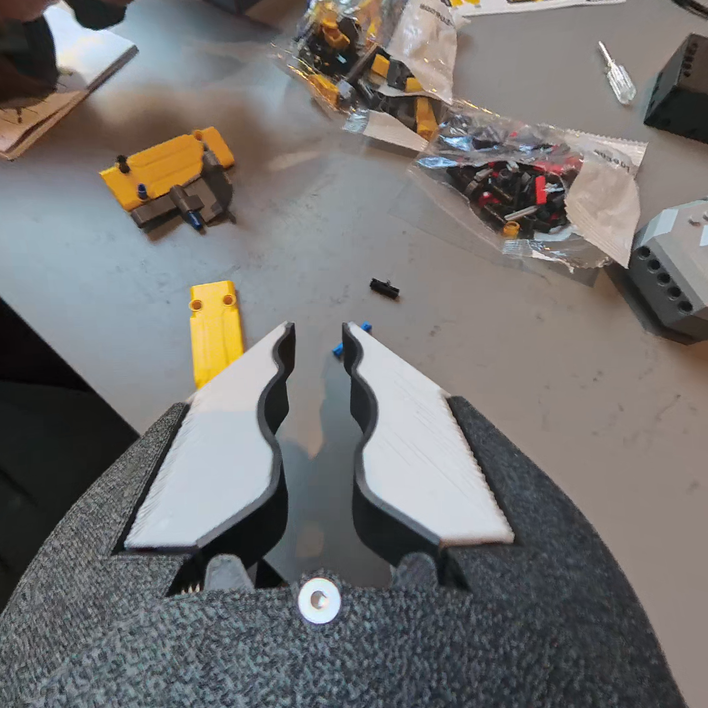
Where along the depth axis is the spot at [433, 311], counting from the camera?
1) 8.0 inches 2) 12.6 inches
1
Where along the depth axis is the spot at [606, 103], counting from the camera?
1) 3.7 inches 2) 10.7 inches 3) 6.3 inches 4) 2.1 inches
2
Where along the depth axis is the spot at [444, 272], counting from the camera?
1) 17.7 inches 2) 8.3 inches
2
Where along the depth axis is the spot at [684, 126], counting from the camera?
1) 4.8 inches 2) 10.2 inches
2
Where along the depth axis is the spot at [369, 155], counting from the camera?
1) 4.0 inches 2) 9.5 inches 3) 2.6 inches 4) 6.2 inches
2
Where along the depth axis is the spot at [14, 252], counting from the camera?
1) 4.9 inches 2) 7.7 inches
2
